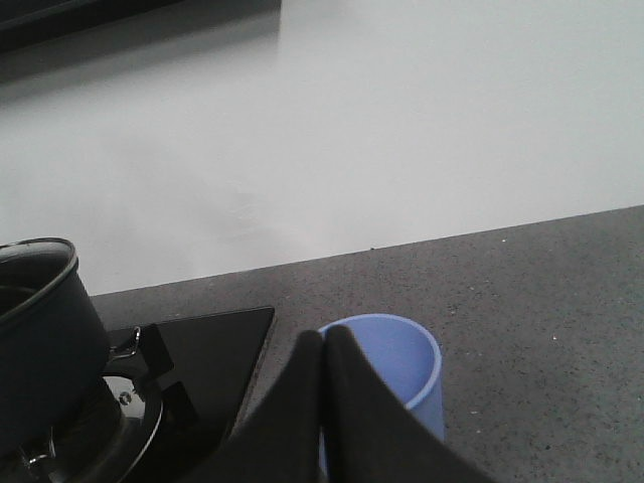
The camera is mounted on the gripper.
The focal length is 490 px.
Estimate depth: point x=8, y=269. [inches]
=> 17.1 in
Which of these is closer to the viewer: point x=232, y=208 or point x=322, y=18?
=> point x=322, y=18
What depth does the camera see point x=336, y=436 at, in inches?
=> 2.9 in
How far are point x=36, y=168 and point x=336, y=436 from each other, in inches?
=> 24.6 in
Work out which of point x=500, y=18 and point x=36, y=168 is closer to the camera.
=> point x=500, y=18
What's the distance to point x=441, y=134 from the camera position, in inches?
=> 20.8 in
